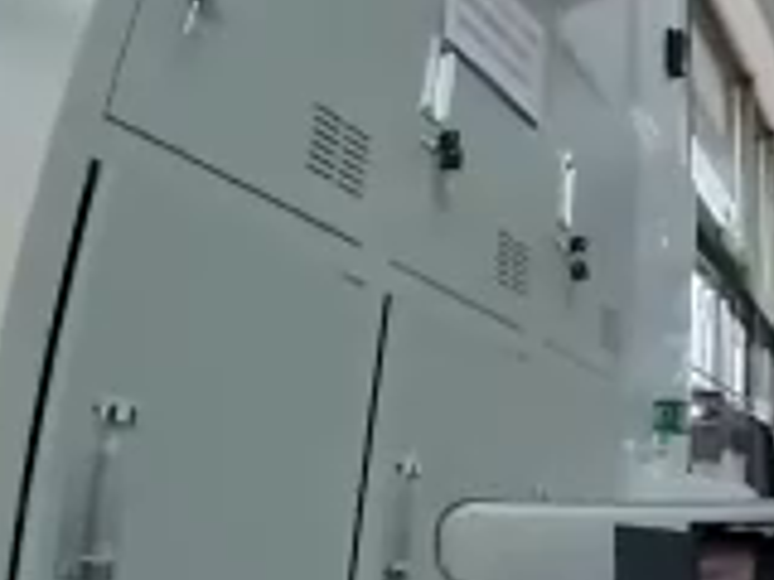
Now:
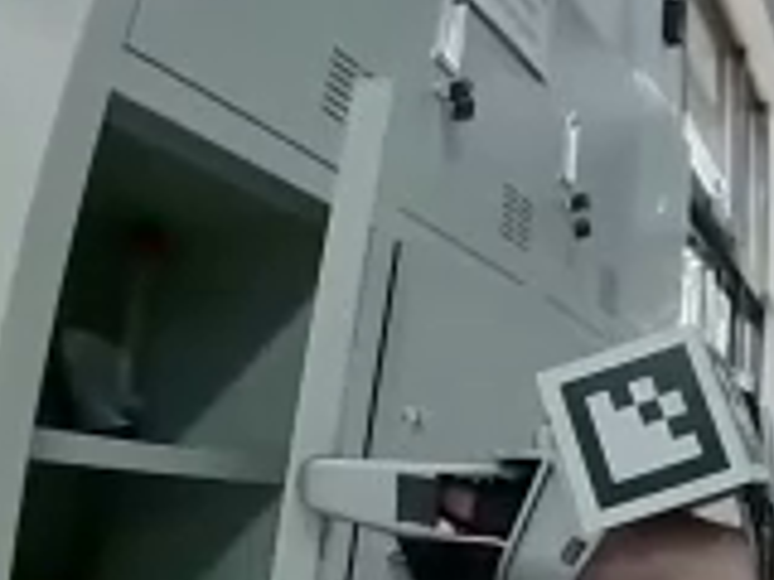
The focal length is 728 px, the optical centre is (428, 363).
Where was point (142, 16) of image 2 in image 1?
[122, 84]
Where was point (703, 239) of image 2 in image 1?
[716, 269]
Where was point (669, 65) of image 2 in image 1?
[673, 98]
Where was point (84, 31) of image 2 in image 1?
[65, 100]
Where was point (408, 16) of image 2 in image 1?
[393, 69]
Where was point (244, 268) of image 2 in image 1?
hidden
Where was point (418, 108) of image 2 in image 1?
[406, 160]
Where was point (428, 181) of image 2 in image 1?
[418, 232]
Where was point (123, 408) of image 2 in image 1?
hidden
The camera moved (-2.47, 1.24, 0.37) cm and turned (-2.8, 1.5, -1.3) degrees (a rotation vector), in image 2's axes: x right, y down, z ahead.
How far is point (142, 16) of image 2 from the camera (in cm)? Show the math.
In image 1: (122, 84)
Lens distortion: too large to triangulate
Estimated depth: about 42.5 cm
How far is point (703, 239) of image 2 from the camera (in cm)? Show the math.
In image 1: (716, 269)
Lens distortion: too large to triangulate
Estimated depth: about 441.0 cm
